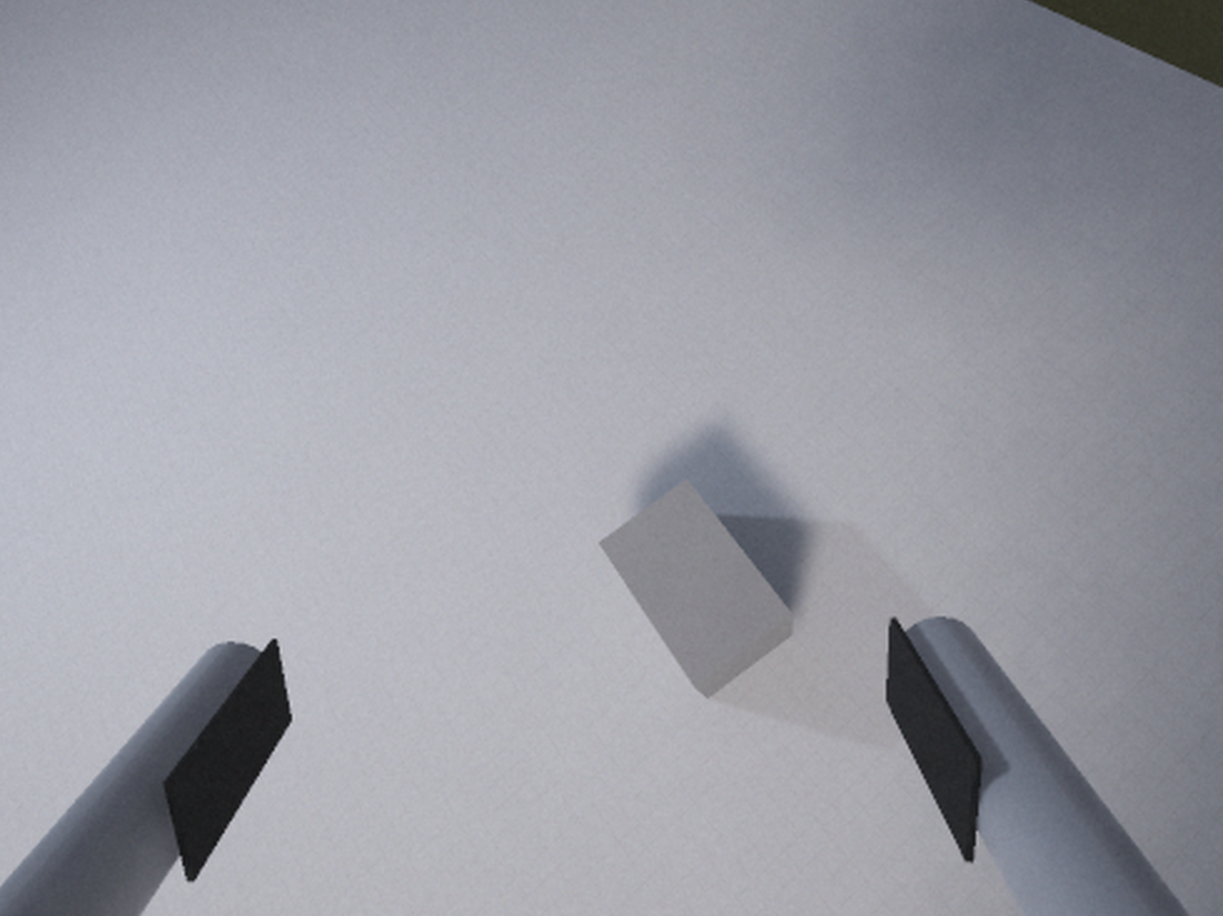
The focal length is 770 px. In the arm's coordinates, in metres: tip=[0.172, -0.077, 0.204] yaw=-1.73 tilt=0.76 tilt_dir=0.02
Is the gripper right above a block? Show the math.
Block: pixel (697, 587)
Going straight down, the gripper lands at: (736, 748)
Gap right in the image ≈ -0.007 m
Gap up in the image ≈ 0.060 m
Image right, in the arm's axes = (cos(yaw), sin(yaw)) = (cos(-1.73), sin(-1.73)) = (-0.159, -0.987)
Image up, in the arm's axes = (-sin(yaw), cos(yaw)) = (0.987, -0.159)
Move = gap right × image right + gap up × image up = -0.007 × (-0.159, -0.987) + 0.060 × (0.987, -0.159) = (0.060, -0.003) m
Goal = tip + move = (0.172, -0.077) + (0.060, -0.003) = (0.232, -0.080) m
Length of the move = √(0.060² + (-0.003)²) = 0.060 m
Lined up (within 0.02 m)? 0.060 ≥ 0.02, so no
